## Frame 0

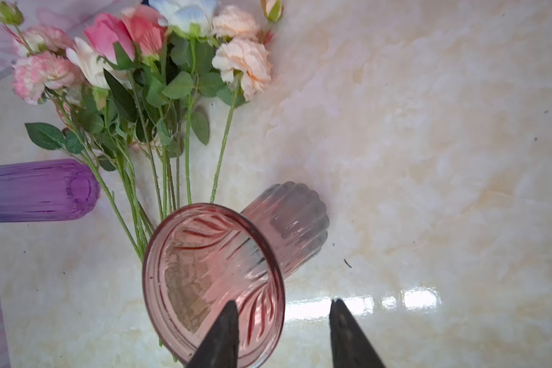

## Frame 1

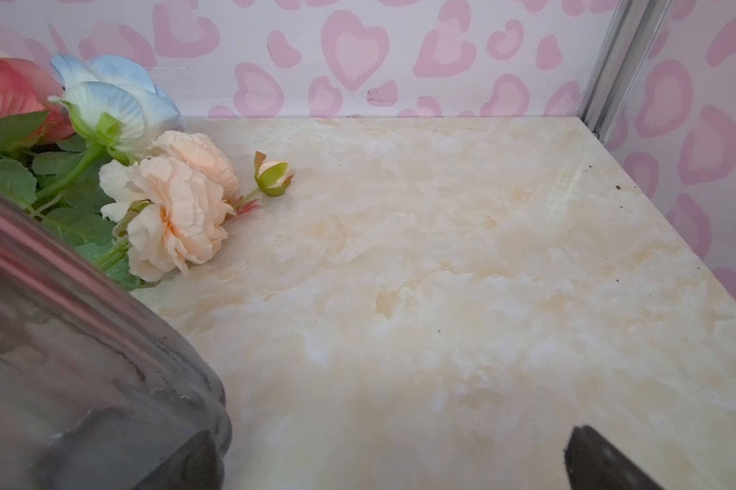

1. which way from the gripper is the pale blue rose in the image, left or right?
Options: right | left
left
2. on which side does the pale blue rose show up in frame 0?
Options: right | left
left
